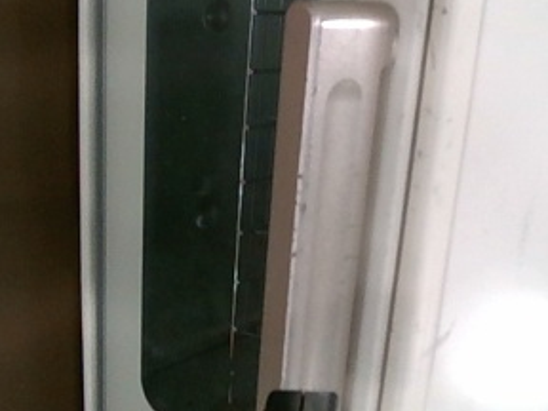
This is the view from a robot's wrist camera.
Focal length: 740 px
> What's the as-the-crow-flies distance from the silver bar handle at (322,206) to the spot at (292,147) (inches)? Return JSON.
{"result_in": 0.7}
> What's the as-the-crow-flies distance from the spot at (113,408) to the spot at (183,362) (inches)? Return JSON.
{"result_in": 2.8}
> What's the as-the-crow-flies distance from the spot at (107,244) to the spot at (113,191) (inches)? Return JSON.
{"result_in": 1.0}
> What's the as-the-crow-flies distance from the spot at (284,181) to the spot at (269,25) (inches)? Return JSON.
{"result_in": 2.5}
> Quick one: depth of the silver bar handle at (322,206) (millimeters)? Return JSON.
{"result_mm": 183}
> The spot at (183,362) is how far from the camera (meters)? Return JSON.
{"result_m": 0.293}
